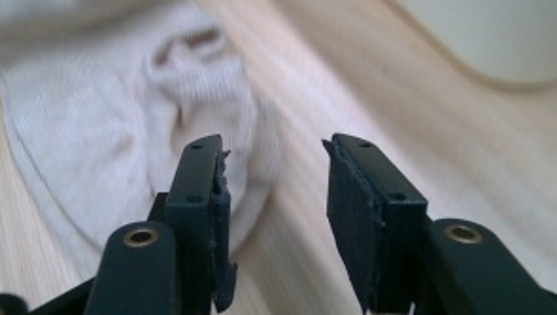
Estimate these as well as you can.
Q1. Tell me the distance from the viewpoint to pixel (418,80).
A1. 0.157 m

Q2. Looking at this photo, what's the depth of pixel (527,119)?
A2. 0.148 m

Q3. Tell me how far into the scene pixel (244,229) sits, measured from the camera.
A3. 0.128 m

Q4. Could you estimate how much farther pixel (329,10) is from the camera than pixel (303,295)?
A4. 0.053 m

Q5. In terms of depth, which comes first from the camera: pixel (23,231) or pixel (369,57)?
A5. pixel (23,231)

